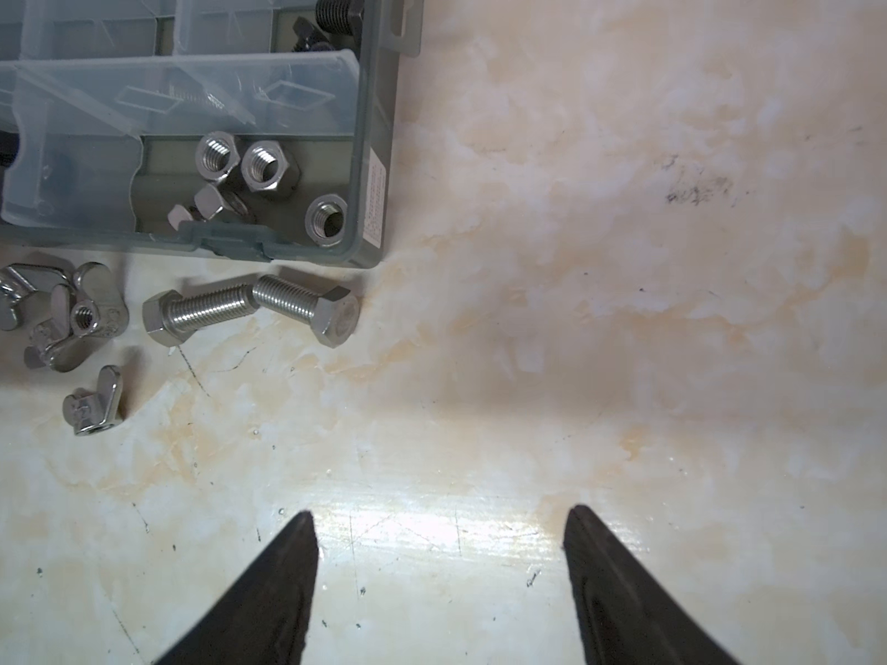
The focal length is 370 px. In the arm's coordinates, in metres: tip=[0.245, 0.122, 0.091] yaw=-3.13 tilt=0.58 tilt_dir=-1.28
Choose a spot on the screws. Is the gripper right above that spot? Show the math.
Screws: pixel (217, 308)
Going straight down, the gripper lands at: (479, 456)
Error right in the picture ≈ -0.129 m
Error up in the picture ≈ 0.066 m
Picture right, in the arm's axes = (cos(yaw), sin(yaw)) = (cos(-3.13), sin(-3.13)) = (-1.000, -0.012)
Picture up, in the arm's axes = (-sin(yaw), cos(yaw)) = (0.012, -1.000)
Move = error right * picture right + error up * picture up = -0.129 * (-1.000, -0.012) + 0.066 * (0.012, -1.000) = (0.130, -0.064) m
Goal = tip + move = (0.245, 0.122) + (0.130, -0.064) = (0.375, 0.058) m
Length of the move = sqrt(0.130^2 + (-0.064)^2) = 0.145 m
Lined up (within 0.02 m)? 0.145 >= 0.02, so no
